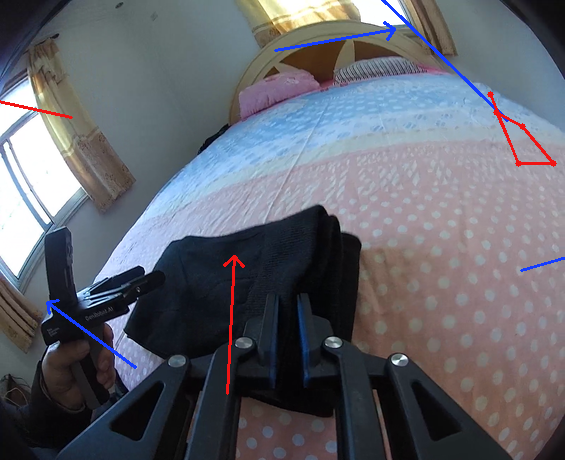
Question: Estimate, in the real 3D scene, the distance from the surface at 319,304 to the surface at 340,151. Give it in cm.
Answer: 32.7 centimeters

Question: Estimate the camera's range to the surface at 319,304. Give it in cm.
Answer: 13.1 centimeters

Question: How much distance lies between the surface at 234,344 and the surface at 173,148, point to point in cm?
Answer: 220.8 centimeters

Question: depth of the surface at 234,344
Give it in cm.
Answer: 7.3 centimeters

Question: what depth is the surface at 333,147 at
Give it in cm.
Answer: 39.3 centimeters

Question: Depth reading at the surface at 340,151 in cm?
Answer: 36.9 centimeters

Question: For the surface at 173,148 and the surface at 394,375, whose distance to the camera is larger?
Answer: The surface at 173,148

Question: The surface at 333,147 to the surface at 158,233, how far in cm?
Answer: 47.1 centimeters

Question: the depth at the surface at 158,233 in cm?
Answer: 50.2 centimeters

